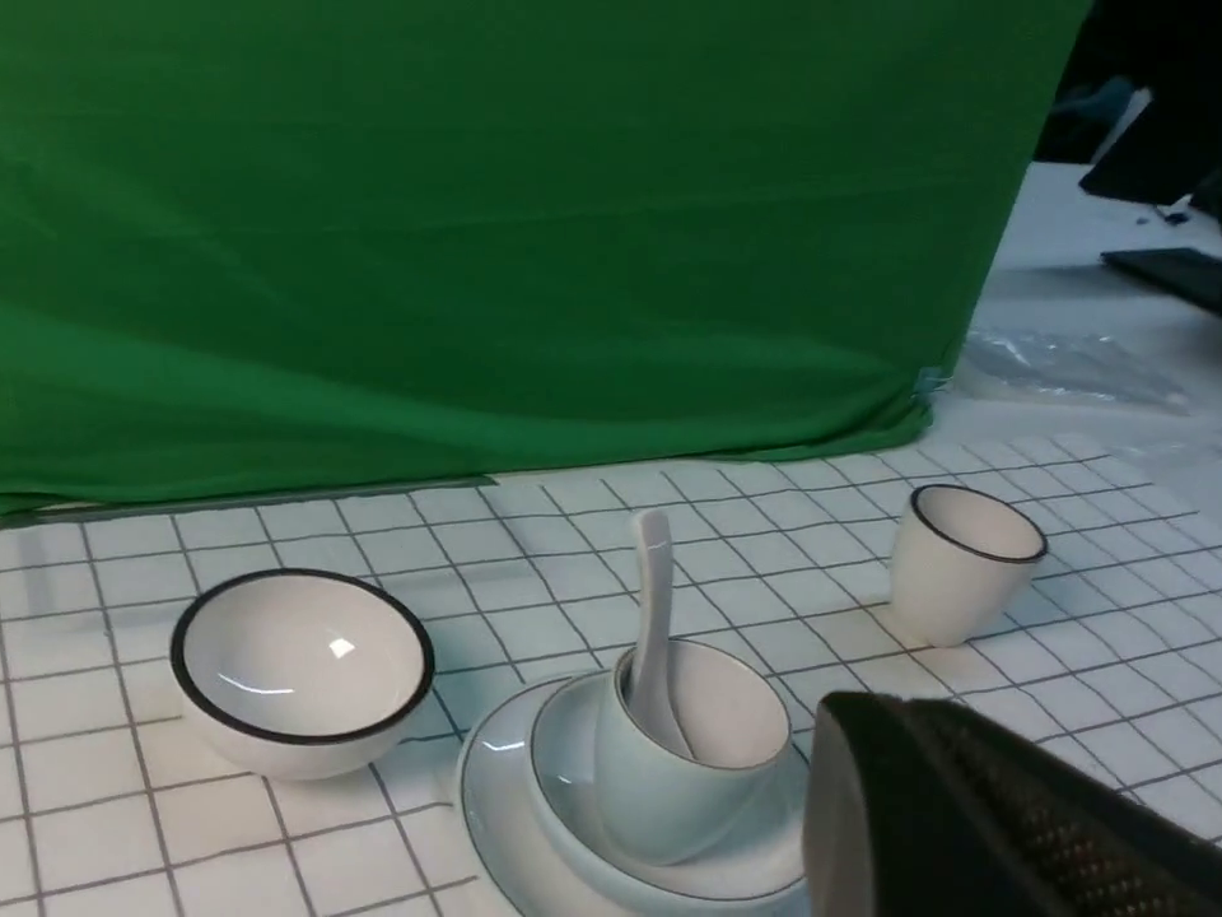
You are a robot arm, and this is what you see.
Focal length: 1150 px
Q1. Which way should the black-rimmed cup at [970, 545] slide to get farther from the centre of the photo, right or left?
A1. right

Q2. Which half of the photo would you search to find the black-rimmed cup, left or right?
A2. right

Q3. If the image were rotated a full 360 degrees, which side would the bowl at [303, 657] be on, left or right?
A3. left

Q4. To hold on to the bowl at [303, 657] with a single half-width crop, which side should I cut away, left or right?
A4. right

